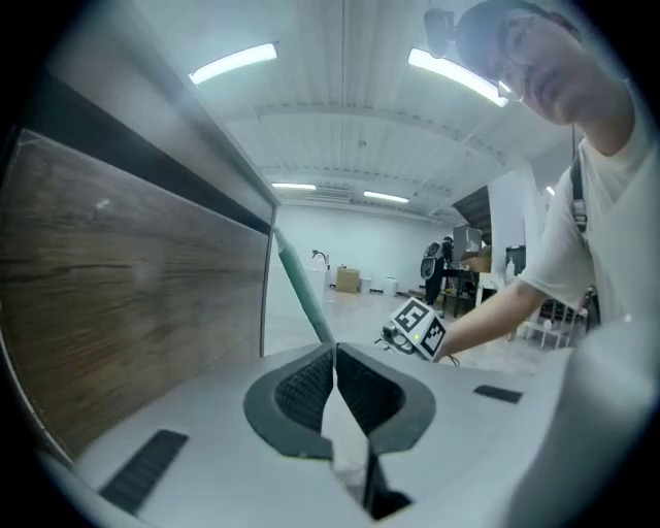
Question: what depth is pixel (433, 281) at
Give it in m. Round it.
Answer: 2.60 m

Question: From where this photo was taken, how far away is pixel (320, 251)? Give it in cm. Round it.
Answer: 486 cm

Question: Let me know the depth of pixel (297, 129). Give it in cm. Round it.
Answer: 220 cm

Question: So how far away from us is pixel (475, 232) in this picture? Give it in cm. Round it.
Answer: 298 cm

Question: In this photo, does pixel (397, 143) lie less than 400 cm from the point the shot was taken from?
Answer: yes

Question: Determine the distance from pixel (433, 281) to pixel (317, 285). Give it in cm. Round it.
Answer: 225 cm

